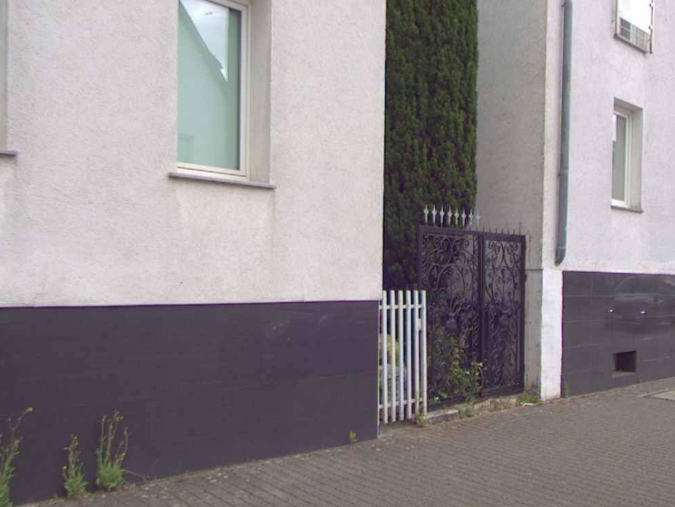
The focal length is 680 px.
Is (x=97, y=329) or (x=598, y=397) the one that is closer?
(x=97, y=329)

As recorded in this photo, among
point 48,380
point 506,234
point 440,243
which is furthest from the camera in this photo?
point 506,234

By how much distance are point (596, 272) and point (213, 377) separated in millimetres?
5631

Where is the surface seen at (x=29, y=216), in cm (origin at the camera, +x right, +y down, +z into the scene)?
(-179, -21, 396)

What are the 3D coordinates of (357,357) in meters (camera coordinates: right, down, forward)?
(0.17, 0.84, 5.61)

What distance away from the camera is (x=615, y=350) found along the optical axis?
29.0ft

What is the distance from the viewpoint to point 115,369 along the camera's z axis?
4.24 m

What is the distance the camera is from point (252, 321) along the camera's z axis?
493cm

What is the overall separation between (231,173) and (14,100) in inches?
64.7

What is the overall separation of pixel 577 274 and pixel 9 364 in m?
6.47

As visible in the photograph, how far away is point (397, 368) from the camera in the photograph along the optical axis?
20.7 feet

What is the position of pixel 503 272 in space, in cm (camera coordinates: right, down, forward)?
(200, 23, 817)

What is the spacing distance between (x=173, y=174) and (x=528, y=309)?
4851mm

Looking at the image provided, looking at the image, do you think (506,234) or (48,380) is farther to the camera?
(506,234)

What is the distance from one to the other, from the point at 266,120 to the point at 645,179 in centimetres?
649

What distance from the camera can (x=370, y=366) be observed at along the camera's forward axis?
18.8 ft

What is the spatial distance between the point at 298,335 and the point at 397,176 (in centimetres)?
261

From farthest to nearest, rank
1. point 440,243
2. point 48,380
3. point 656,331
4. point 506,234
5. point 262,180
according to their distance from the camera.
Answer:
point 656,331, point 506,234, point 440,243, point 262,180, point 48,380

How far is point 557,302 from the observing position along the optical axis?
793 centimetres

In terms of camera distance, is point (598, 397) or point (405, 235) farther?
point (598, 397)

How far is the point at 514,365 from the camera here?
8.05 m

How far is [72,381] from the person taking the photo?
403 cm

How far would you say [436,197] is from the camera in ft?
23.5
